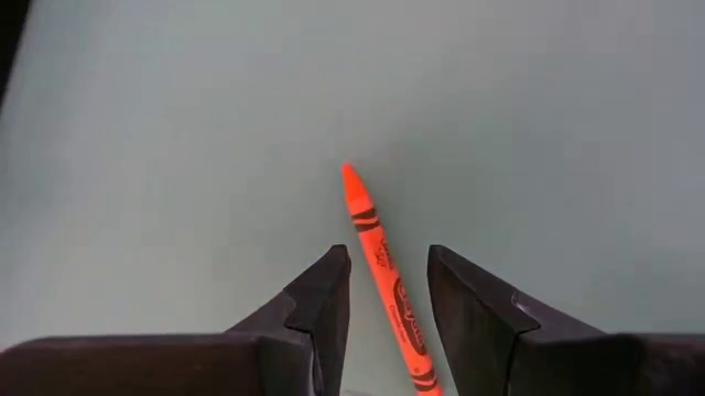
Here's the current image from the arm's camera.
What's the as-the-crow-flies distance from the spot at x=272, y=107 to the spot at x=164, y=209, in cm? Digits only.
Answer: 6.9
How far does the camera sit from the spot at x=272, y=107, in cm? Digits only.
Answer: 14.9
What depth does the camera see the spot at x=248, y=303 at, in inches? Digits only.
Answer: 6.2
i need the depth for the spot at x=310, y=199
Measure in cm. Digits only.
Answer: 15.0
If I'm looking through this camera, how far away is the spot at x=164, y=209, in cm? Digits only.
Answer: 16.2
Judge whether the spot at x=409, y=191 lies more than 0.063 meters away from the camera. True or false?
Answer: true
